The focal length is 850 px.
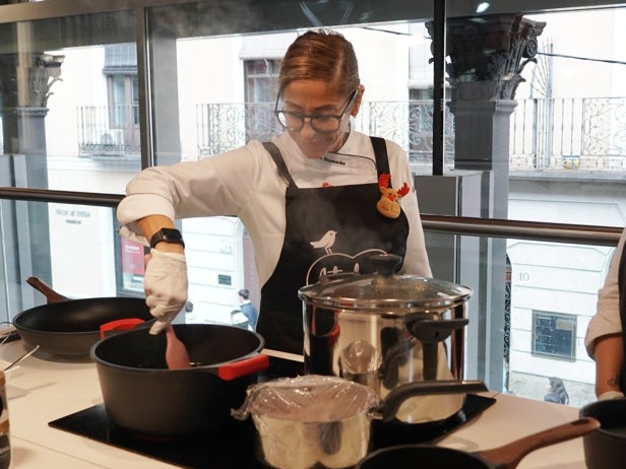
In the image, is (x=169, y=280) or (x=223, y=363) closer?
(x=223, y=363)

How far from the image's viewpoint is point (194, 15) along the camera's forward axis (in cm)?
402

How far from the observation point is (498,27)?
3.20 metres

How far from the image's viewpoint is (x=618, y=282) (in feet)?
6.02

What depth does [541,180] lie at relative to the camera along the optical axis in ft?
10.6

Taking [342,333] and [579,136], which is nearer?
[342,333]

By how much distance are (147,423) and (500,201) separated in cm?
236

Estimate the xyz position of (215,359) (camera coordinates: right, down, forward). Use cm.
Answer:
(-16, 21, 142)

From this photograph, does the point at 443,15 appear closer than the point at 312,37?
No

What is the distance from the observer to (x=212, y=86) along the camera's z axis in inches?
160

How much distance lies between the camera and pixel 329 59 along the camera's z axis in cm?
189

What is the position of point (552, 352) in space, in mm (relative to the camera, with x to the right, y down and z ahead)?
(861, 427, 3062)

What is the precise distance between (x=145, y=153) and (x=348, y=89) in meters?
2.45

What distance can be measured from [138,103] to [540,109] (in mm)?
1966

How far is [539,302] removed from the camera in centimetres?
305

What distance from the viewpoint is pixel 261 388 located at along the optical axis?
114cm

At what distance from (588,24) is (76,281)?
297cm

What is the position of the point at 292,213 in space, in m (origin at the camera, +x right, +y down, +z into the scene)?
(-0.05, -0.05, 1.96)

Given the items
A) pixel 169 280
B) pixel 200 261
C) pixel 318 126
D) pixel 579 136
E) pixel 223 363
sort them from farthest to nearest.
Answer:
pixel 200 261
pixel 579 136
pixel 318 126
pixel 169 280
pixel 223 363

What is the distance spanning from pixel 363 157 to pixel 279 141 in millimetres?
204

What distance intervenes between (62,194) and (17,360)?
1569 millimetres

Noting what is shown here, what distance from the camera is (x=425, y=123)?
3384 millimetres

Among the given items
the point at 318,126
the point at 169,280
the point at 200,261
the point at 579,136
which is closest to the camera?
the point at 169,280
